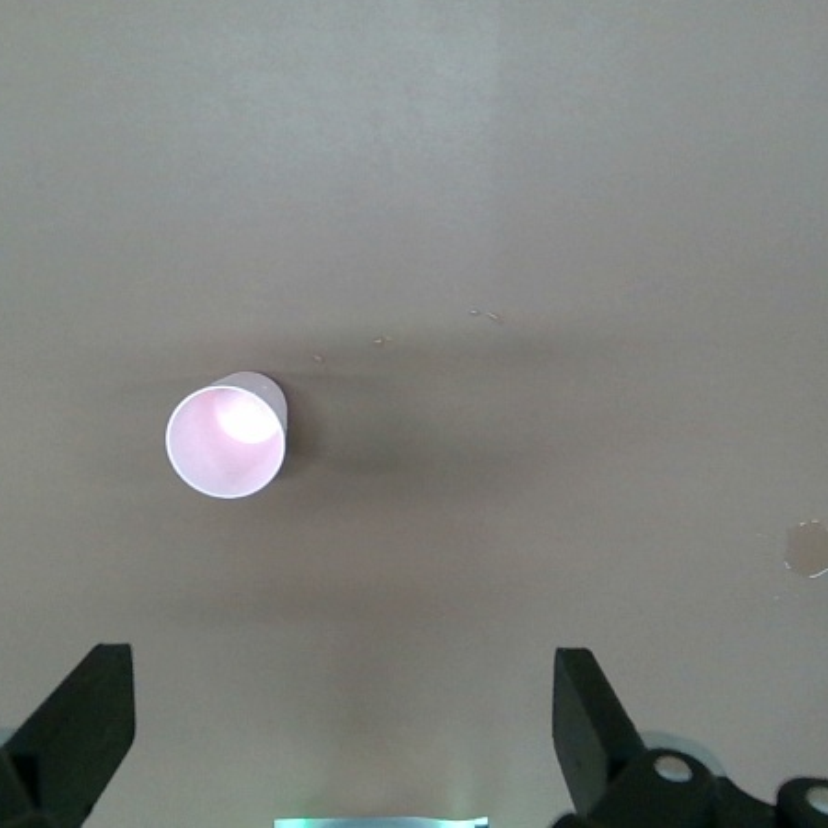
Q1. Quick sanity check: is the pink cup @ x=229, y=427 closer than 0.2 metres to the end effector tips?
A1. no

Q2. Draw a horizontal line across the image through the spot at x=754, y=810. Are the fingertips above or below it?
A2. above

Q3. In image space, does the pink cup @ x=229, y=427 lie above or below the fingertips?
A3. above

